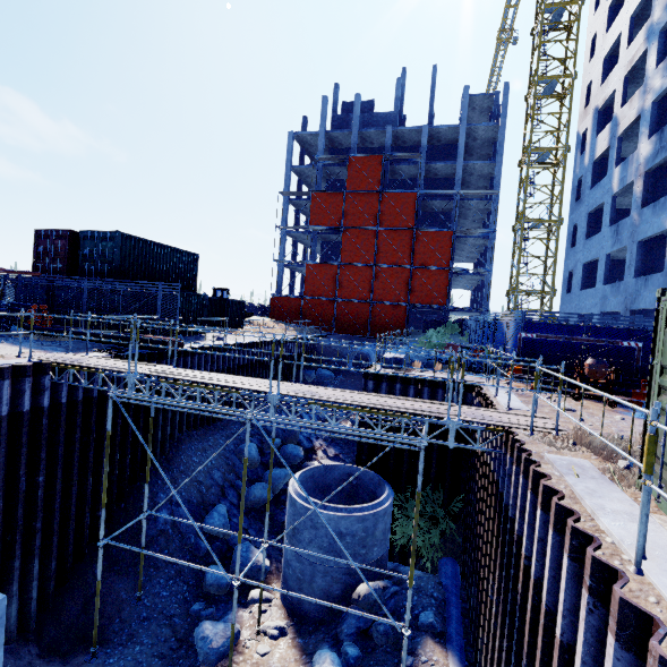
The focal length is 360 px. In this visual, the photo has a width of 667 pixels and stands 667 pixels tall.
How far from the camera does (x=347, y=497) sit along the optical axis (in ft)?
44.3

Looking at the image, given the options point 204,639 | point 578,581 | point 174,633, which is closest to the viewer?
point 578,581

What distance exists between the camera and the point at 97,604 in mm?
9948

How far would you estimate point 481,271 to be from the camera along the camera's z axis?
3627 centimetres

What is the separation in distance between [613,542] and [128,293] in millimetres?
17587

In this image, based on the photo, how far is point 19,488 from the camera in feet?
32.4

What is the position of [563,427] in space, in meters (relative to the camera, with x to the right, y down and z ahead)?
(4.81, 1.94, 7.49)

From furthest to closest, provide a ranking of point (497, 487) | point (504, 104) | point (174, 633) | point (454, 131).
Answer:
point (454, 131)
point (504, 104)
point (174, 633)
point (497, 487)

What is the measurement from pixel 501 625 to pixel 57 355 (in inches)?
520

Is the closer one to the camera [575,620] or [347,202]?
[575,620]

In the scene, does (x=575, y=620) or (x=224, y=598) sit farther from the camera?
(x=224, y=598)

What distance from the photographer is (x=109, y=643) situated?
10450 mm

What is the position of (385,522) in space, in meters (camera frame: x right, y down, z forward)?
(1.60, 5.67, 11.03)

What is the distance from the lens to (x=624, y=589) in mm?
2841

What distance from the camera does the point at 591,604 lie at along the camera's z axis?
3.20 meters

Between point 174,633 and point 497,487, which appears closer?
point 497,487

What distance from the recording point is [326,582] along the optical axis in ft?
34.3

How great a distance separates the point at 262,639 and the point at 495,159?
46943 millimetres

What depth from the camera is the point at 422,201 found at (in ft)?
131

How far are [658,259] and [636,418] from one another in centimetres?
1765

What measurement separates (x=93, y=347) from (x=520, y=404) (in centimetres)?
1427

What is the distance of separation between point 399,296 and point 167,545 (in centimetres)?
3091

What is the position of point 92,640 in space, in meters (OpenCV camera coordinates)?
(-6.87, 8.75, 10.75)
